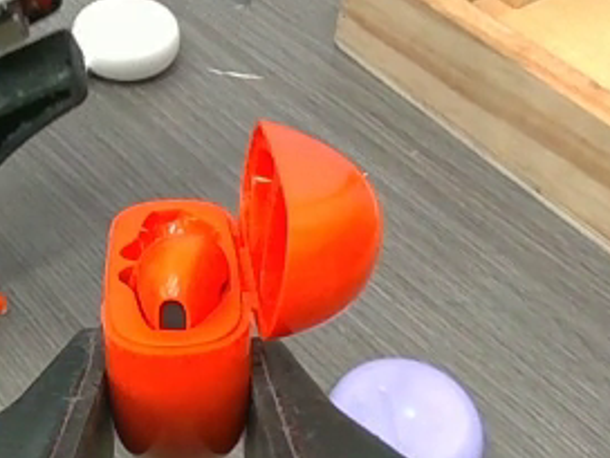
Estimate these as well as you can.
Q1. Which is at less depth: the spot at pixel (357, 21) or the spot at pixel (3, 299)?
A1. Should be the spot at pixel (3, 299).

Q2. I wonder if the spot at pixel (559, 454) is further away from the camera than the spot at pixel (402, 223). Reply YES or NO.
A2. NO

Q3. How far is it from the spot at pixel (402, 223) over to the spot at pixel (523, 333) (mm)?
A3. Estimated: 64 mm.

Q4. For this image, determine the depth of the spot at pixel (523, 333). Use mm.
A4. Roughly 327 mm from the viewpoint.

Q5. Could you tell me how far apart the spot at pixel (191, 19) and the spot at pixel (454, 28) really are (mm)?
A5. Roughly 134 mm in a straight line.

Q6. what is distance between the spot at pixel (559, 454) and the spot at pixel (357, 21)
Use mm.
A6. Somewhere around 214 mm.

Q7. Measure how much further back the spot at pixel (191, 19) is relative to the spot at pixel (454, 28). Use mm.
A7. Looks like 63 mm.

